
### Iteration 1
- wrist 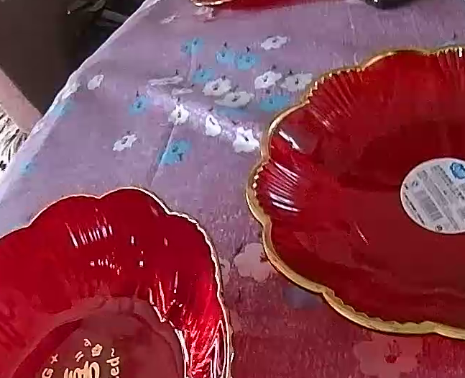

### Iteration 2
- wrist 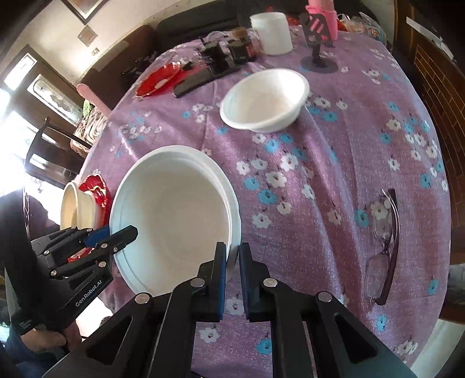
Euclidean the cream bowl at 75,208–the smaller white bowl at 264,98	36.5 cm
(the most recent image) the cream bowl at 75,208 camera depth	21.6 cm
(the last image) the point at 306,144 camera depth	21.8 cm
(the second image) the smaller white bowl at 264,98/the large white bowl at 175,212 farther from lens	The smaller white bowl
